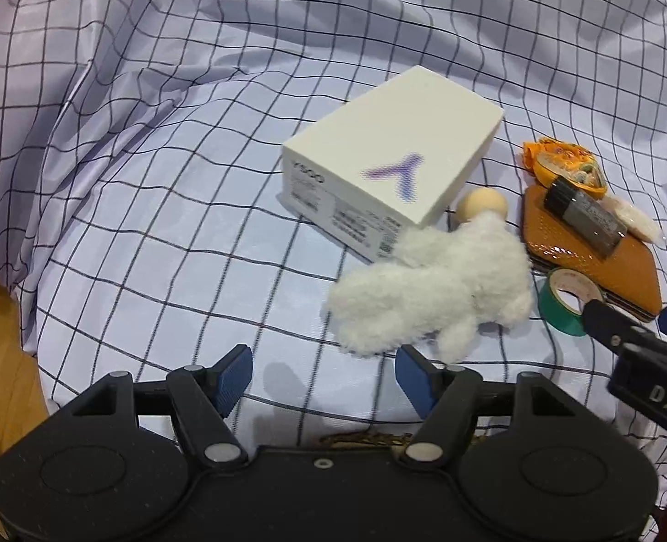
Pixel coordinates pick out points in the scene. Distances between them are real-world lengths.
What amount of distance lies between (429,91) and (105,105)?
0.288m

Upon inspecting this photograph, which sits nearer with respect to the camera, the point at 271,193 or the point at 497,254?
the point at 497,254

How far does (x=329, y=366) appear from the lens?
0.180 meters

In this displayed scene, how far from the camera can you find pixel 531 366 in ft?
0.554

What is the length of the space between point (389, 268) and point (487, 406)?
0.097 m

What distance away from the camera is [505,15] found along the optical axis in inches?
10.76

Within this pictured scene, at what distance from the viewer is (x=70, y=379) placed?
0.174m

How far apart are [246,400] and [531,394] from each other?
141 millimetres

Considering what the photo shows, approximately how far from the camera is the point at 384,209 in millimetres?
176

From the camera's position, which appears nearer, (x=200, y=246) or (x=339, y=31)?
(x=200, y=246)

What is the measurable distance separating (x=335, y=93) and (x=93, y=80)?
244mm

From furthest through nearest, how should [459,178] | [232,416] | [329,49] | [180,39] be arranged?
1. [329,49]
2. [180,39]
3. [459,178]
4. [232,416]

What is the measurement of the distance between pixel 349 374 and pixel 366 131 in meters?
0.147

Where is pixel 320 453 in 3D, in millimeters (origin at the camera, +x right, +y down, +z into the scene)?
(-2, 36, 61)

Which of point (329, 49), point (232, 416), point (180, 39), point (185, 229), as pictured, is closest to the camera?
point (232, 416)

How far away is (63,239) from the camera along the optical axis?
0.708ft

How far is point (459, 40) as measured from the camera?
306mm

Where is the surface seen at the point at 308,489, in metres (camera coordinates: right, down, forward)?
(-0.004, 0.038, 0.051)

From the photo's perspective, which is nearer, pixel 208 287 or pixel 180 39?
pixel 208 287

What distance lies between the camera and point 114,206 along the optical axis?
231 mm

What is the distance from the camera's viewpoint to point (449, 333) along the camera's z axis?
0.169 m

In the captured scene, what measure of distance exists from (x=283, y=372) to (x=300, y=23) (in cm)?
37.1

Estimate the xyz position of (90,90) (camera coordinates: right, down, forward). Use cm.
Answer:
(-22.1, -16.7, 22.2)
